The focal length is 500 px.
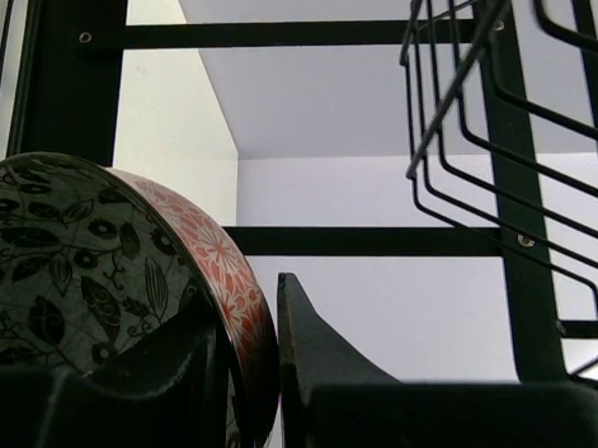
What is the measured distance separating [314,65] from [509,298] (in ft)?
1.89

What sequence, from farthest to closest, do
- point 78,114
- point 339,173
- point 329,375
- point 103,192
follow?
point 339,173, point 78,114, point 103,192, point 329,375

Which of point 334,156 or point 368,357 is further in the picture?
point 334,156

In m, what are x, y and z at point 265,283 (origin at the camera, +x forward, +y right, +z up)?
(0.971, -0.065, -0.116)

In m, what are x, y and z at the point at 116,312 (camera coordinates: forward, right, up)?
(0.164, -0.061, -0.030)

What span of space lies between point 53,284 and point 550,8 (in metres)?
0.63

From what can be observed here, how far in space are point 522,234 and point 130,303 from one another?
14.7cm

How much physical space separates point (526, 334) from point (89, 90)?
8.31 inches

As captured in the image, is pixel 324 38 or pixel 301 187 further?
pixel 301 187

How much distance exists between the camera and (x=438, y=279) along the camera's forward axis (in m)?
0.96

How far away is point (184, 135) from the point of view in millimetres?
601

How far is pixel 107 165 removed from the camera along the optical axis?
21.6 cm

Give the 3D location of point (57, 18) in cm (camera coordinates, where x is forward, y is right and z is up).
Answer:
(23.3, -11.7, 9.9)

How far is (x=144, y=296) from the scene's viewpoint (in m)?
0.16

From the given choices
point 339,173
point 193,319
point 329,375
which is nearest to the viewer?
point 329,375

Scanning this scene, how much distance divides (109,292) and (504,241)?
0.15 meters

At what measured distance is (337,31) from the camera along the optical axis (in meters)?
0.22

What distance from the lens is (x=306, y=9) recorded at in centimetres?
59.1

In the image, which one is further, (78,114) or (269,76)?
(269,76)

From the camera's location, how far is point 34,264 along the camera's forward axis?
16.1 centimetres

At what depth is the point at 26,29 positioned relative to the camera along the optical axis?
231mm

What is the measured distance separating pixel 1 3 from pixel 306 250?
0.20 m

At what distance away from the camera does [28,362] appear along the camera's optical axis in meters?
0.16
